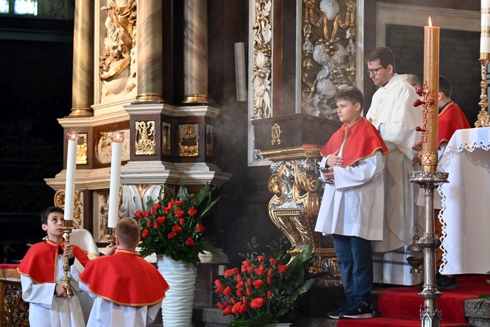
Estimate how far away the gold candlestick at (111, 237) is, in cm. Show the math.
Endpoints: (110, 227), (111, 246)
Actual size ≈ 11.0 cm
Size in pixels = √((111 - 110)² + (246 - 227)²) = 19 px
Focal length ≈ 1270 px
Depth = focal length × actual size / size in pixels = 1270 × 11.0 / 19 = 735.3 cm
